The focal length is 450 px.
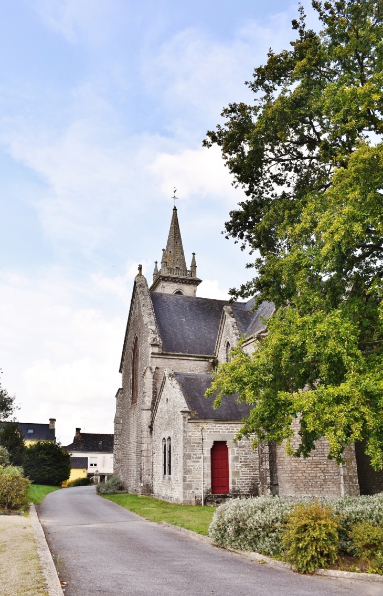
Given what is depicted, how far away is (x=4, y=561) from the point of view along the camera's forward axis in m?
7.77

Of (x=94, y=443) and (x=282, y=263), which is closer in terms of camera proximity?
(x=282, y=263)

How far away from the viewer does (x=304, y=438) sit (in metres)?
11.3

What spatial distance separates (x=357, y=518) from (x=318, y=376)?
324 cm

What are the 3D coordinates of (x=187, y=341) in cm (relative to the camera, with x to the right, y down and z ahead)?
(-25, 277, 2888)

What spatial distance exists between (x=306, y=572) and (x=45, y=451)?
120 feet

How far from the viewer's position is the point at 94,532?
1270cm

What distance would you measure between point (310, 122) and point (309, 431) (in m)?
9.53

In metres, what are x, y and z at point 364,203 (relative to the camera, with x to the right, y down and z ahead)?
(3.87, -2.12, 10.05)

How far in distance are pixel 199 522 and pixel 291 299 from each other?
727cm

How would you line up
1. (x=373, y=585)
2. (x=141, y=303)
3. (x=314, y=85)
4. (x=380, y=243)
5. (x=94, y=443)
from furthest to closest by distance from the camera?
(x=94, y=443) → (x=141, y=303) → (x=314, y=85) → (x=380, y=243) → (x=373, y=585)

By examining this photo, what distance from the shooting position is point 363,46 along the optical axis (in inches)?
498

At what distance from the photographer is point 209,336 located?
30047 mm

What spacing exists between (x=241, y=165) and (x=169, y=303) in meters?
17.0

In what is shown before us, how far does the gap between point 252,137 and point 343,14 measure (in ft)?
14.9

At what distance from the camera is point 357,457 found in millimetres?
17812

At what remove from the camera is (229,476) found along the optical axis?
64.7 ft

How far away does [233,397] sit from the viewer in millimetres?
22297

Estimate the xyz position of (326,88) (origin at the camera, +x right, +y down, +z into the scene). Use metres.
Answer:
(3.56, -5.52, 11.82)

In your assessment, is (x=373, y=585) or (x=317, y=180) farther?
(x=317, y=180)

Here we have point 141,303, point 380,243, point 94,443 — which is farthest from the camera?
point 94,443

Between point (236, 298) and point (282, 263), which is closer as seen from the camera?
point (282, 263)

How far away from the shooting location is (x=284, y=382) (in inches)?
464
